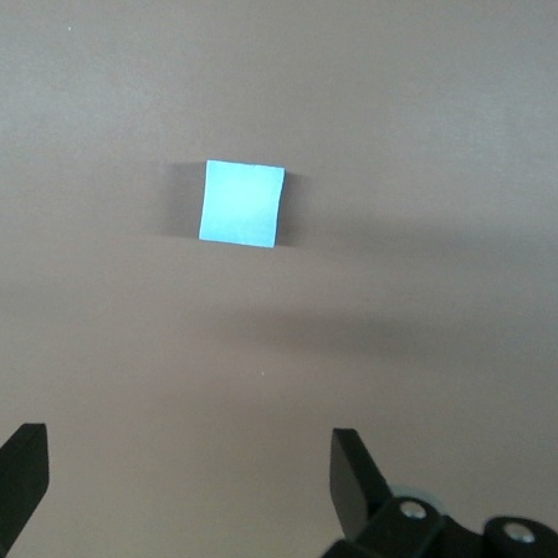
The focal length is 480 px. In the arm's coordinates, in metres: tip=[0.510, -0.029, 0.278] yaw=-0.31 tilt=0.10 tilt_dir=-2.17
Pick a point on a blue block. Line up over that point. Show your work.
Blue block: pixel (242, 193)
Spot straight below the gripper: (217, 286)
Offset right in the picture ≈ 0.023 m
Offset up in the picture ≈ 0.084 m
Picture right, in the arm's axes = (cos(yaw), sin(yaw)) = (cos(-0.31), sin(-0.31)) = (0.952, -0.305)
Picture up, in the arm's axes = (-sin(yaw), cos(yaw)) = (0.305, 0.952)
Move = offset right × picture right + offset up × picture up = 0.023 × (0.952, -0.305) + 0.084 × (0.305, 0.952) = (0.048, 0.073) m
Target = tip + move = (0.510, -0.029) + (0.048, 0.073) = (0.558, 0.044) m
Length of the move = √(0.048² + 0.073²) = 0.087 m
Lined up before moving (within 0.02 m)? 0.087 ≥ 0.02, so no
